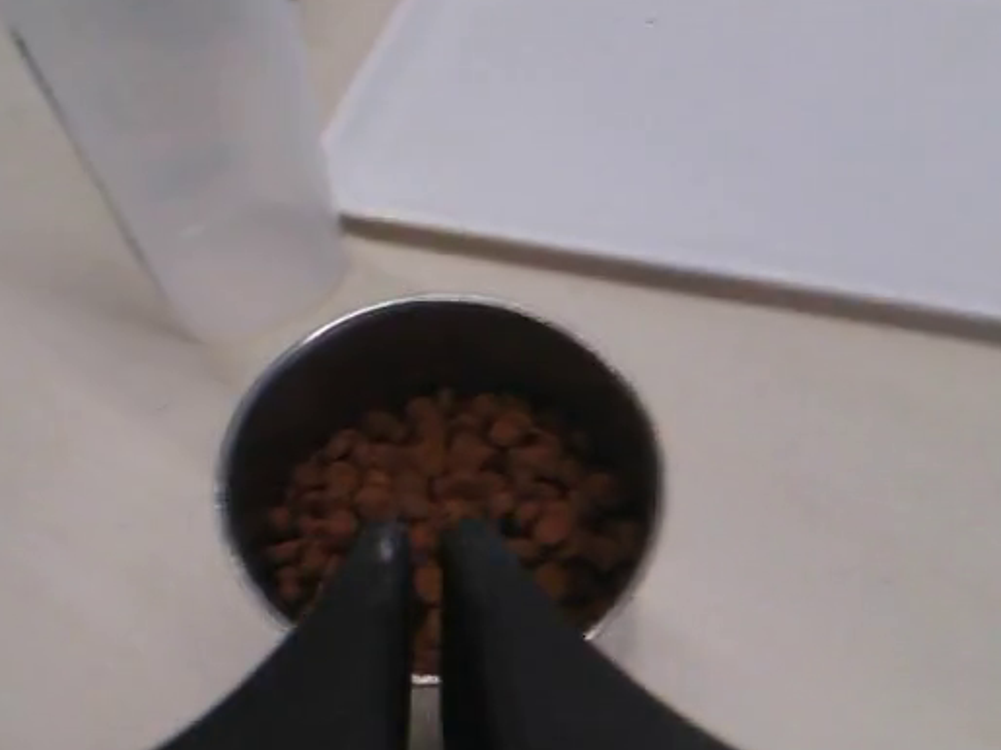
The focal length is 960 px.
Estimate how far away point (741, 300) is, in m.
0.294
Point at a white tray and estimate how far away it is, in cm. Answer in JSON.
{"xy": [782, 113], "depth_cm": 34.7}
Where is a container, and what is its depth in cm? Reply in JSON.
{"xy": [160, 49], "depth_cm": 22.3}
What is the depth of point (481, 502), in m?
0.199
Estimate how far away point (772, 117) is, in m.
0.347
